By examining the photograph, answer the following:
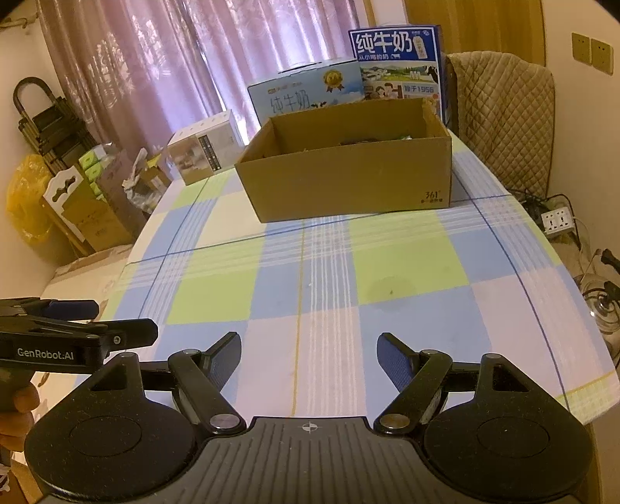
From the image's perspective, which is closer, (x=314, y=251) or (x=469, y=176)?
(x=314, y=251)

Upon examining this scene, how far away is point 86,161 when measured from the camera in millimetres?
1145

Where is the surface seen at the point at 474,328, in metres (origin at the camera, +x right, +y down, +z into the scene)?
(0.186, 0.068, 0.286)

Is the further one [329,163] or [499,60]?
[499,60]

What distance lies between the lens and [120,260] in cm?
111.2

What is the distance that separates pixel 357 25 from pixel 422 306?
1492mm

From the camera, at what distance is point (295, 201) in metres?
0.472

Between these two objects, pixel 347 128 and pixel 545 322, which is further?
pixel 347 128

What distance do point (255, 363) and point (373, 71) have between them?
27.87 inches

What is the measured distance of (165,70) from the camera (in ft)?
3.999

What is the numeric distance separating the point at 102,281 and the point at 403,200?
124.0cm

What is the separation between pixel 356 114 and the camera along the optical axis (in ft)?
1.740

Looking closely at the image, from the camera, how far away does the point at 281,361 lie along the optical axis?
325 mm

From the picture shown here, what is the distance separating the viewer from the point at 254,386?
309 mm

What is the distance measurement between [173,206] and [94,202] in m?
0.717

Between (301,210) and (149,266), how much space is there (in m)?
0.329

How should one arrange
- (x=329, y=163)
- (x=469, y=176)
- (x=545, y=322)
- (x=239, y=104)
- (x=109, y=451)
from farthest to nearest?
1. (x=239, y=104)
2. (x=469, y=176)
3. (x=329, y=163)
4. (x=545, y=322)
5. (x=109, y=451)

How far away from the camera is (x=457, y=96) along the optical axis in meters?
0.625

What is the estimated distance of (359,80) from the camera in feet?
1.930

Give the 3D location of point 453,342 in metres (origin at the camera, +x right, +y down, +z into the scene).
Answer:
(0.157, 0.081, 0.284)

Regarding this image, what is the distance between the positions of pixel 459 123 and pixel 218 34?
130.0 cm

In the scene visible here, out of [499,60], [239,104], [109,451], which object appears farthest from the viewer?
[239,104]

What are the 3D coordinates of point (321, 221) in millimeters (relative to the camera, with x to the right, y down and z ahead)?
(20, -79, 487)
